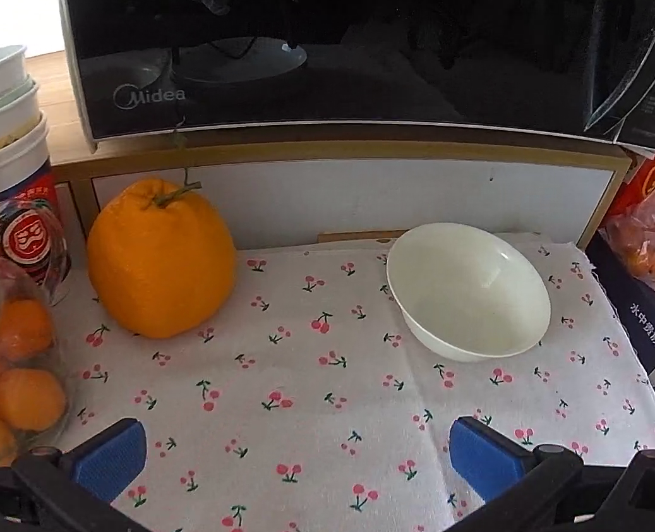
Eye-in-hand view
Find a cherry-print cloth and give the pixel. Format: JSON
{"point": [302, 402]}

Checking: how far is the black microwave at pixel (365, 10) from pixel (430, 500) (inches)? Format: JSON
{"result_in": 10.6}

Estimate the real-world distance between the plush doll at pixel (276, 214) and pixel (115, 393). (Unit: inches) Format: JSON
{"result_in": null}

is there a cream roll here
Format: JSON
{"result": false}

